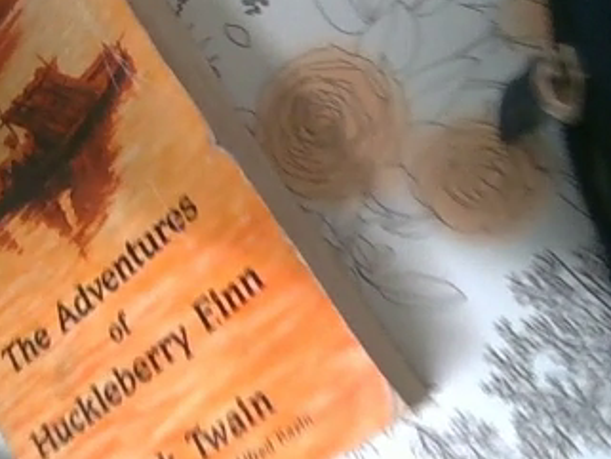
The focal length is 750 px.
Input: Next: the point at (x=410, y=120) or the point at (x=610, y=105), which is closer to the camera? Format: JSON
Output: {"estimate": "point at (x=610, y=105)"}
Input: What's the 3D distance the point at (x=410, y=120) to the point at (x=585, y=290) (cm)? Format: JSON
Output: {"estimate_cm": 5.7}
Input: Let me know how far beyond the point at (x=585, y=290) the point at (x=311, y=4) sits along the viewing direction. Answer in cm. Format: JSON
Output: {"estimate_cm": 2.8}
